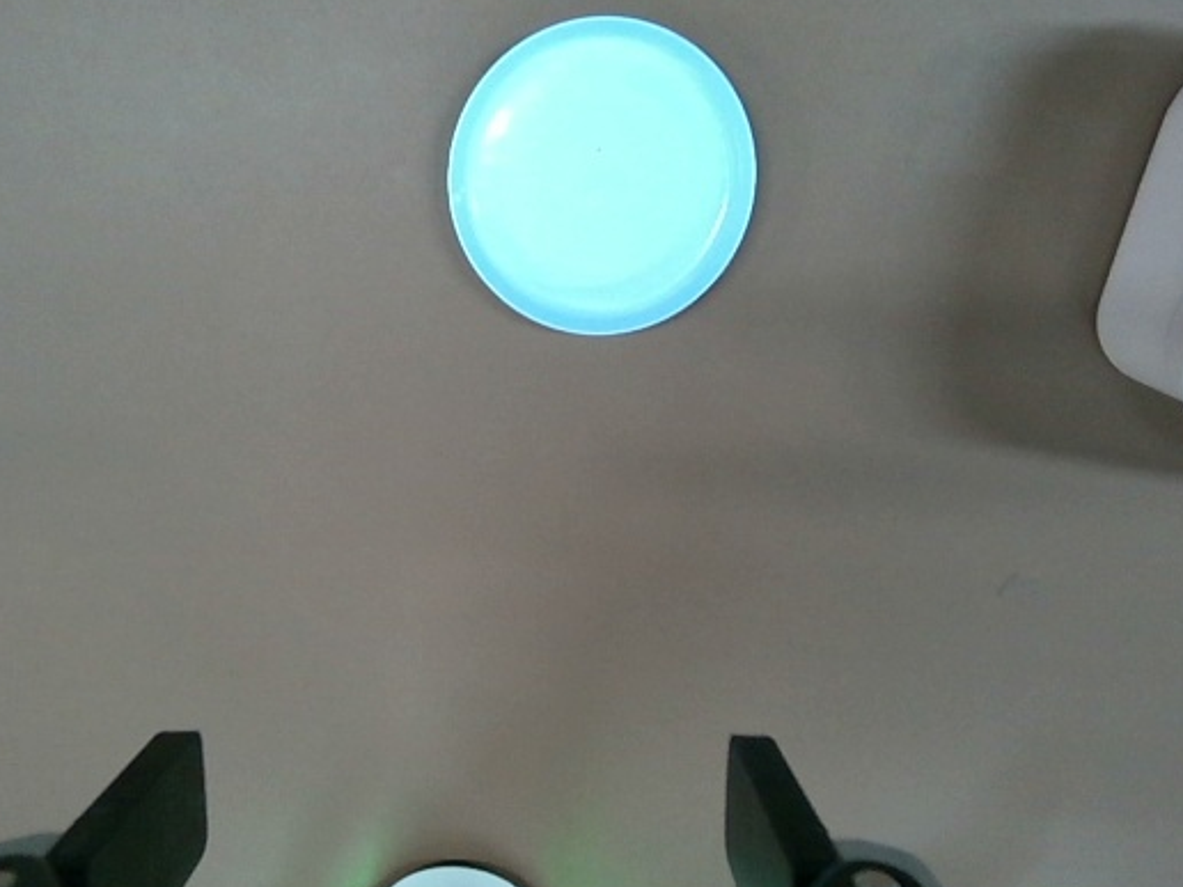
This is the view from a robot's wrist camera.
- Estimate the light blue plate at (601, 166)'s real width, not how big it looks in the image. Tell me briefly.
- Measured across, the light blue plate at (601, 166) comes to 7.3 in.
